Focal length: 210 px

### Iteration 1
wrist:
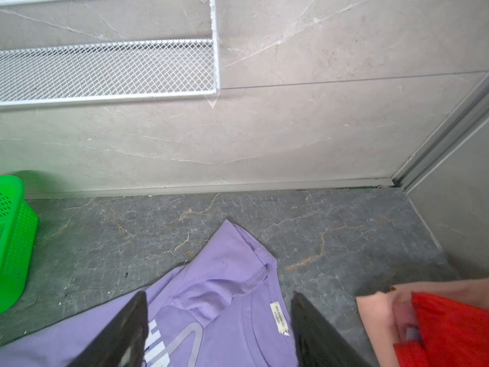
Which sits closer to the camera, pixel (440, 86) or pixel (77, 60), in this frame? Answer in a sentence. Checking pixel (440, 86) against pixel (77, 60), the one with less depth is pixel (77, 60).
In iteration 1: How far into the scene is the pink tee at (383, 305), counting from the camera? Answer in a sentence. The range from the camera to the pink tee at (383, 305) is 339 millimeters.
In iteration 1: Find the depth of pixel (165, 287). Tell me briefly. The picture puts pixel (165, 287) at a depth of 359 millimeters.

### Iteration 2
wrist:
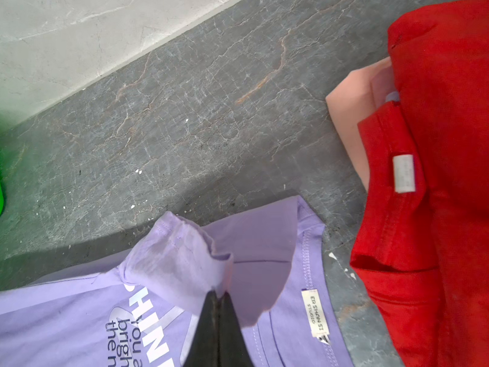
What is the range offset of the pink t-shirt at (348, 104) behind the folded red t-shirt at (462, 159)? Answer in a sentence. Seen from the camera, the pink t-shirt at (348, 104) lies further off than the folded red t-shirt at (462, 159) by about 92 millimeters.

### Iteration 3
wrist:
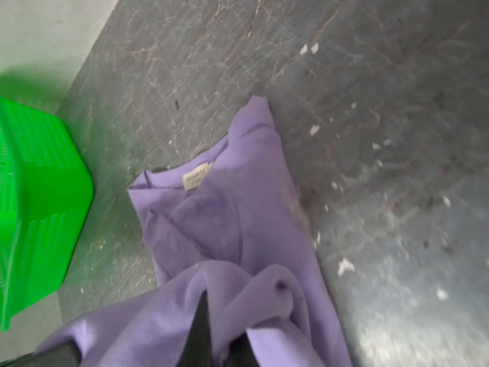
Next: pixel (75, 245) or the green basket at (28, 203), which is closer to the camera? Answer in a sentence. Checking pixel (75, 245) against the green basket at (28, 203), the one with less depth is the green basket at (28, 203).
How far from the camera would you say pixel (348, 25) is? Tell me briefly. The depth of pixel (348, 25) is 140 millimeters.
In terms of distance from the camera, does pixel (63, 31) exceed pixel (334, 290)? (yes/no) Yes.
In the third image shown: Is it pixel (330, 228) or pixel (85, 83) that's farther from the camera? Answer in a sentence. Of pixel (330, 228) and pixel (85, 83), the one sitting further away is pixel (85, 83).
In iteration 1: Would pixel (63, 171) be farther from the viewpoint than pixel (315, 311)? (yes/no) Yes.
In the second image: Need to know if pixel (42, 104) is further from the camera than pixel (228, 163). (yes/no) Yes.
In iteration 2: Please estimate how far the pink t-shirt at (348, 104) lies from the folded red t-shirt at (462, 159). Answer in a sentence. The segment joining the pink t-shirt at (348, 104) and the folded red t-shirt at (462, 159) has a length of 114 millimeters.
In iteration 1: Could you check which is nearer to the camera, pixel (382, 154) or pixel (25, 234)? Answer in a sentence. The nearer to the camera, of pixel (382, 154) and pixel (25, 234), is pixel (25, 234).
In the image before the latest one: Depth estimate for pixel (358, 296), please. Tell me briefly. The camera is separated from pixel (358, 296) by 220 millimeters.
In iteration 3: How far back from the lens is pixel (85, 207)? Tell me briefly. The picture puts pixel (85, 207) at a depth of 300 millimeters.
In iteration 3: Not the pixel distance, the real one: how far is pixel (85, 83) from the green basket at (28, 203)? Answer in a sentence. Measured point to point, pixel (85, 83) and the green basket at (28, 203) are 193 millimeters apart.
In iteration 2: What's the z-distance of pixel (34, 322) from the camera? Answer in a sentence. The estimated depth of pixel (34, 322) from the camera is 285 millimeters.
